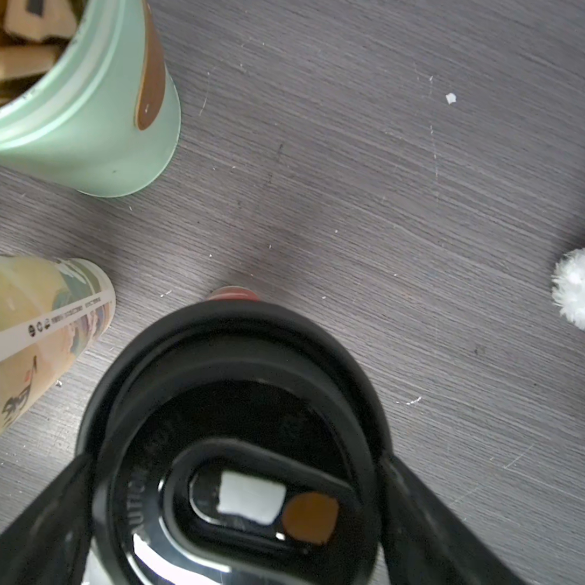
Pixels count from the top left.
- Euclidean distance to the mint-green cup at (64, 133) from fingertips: 0.121 meters.
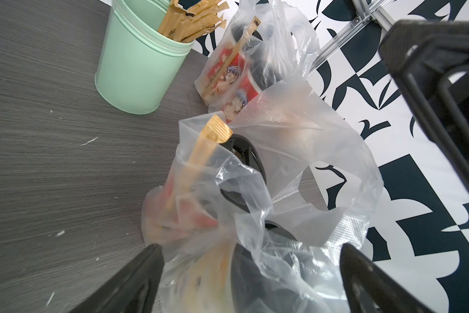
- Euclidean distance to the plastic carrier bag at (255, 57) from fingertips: 0.316 meters.
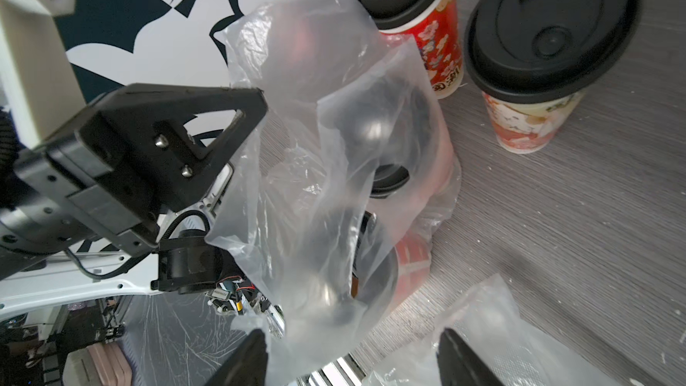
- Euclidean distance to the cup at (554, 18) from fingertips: 0.184 meters.
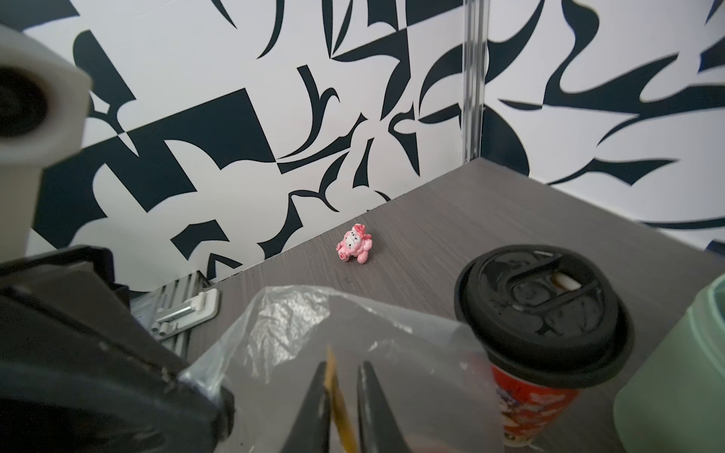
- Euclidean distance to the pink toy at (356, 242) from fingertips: 0.358 meters.
